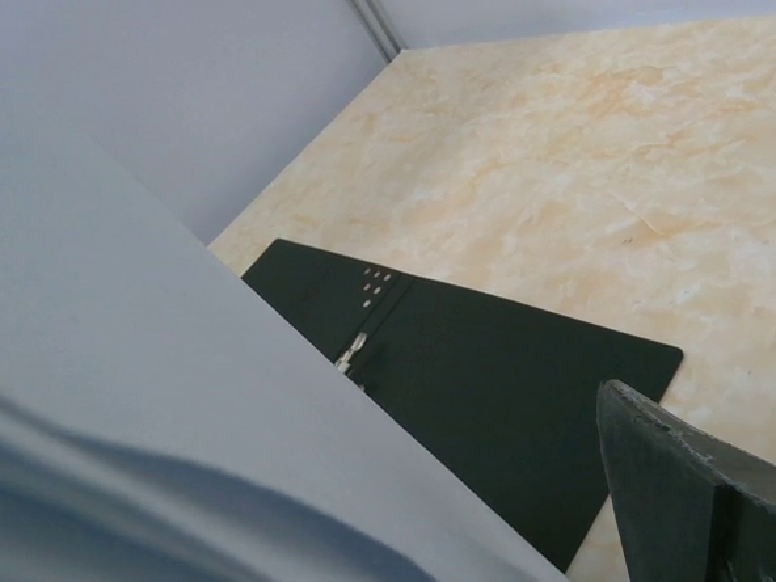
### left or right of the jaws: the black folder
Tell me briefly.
In this image, the black folder sits on the gripper's right.

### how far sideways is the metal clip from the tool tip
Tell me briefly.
To be in line with the metal clip, the fingertips should slide 8.1cm left.

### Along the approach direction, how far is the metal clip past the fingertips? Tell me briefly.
Looking down the gripper's axis, the fingertips are behind the metal clip by 20.1cm.

